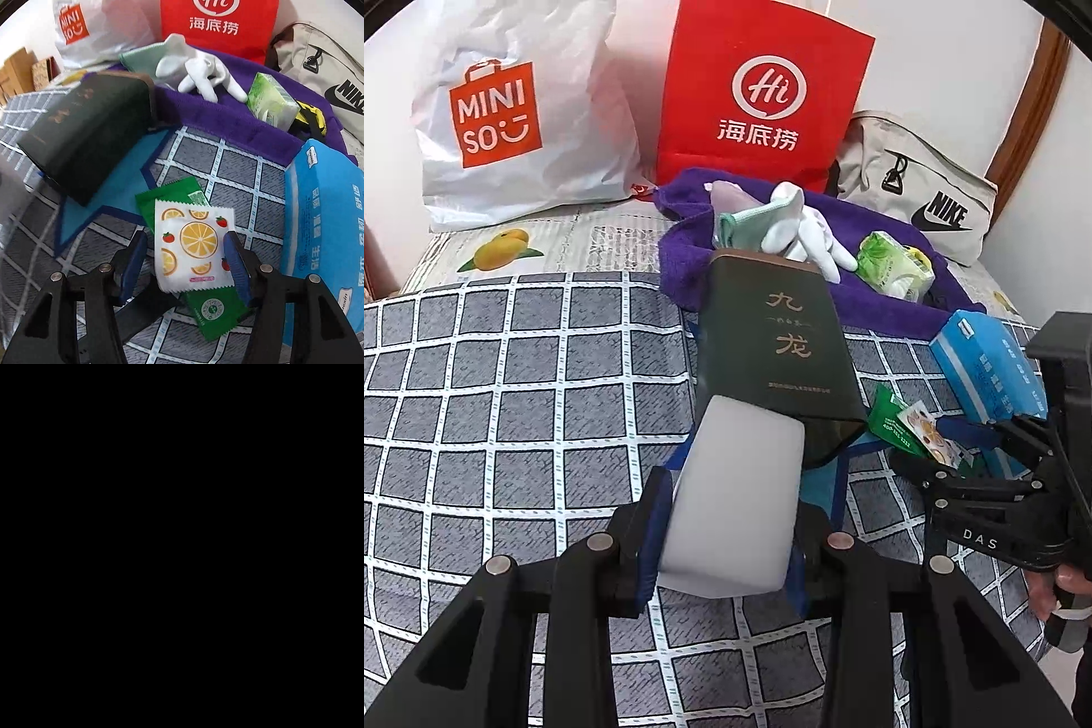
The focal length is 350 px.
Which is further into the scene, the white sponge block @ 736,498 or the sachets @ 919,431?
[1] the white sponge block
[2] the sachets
2
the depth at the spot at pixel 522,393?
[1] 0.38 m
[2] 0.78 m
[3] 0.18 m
3
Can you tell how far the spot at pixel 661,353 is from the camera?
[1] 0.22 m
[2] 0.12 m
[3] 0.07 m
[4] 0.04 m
1
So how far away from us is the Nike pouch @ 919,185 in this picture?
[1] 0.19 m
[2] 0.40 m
2
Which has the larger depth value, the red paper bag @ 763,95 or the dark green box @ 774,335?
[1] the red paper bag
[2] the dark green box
1
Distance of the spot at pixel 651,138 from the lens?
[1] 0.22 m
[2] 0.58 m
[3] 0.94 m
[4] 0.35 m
4
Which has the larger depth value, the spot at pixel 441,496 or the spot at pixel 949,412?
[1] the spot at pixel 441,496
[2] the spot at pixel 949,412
2
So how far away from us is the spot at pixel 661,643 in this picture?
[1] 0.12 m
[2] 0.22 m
1
